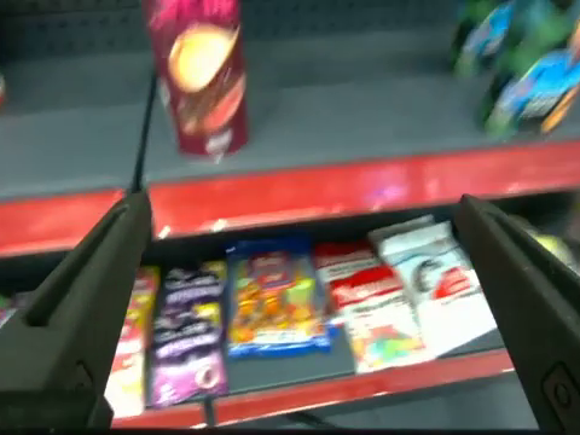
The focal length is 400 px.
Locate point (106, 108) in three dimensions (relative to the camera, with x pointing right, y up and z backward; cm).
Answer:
(-18.2, 10.9, -38.6)

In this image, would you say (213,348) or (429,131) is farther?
(213,348)

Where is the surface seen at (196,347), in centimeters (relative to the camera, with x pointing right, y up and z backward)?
(-14.4, -20.0, -59.6)

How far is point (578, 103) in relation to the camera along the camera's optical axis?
0.386 meters

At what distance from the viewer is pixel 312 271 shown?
2.275 feet

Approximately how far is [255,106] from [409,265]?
0.440 meters

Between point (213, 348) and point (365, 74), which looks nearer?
point (365, 74)

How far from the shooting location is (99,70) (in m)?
0.455

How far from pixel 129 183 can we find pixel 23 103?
0.685ft

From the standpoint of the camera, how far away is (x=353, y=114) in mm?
373

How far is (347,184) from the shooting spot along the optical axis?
314 millimetres

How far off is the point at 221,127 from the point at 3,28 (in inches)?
14.48

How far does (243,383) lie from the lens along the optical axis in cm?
57.1

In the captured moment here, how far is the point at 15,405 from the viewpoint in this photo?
59 mm

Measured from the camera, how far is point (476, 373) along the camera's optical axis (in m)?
0.636

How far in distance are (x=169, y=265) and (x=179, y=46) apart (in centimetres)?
54.2

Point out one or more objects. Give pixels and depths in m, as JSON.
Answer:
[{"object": "maroon can", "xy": [202, 73], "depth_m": 0.267}]
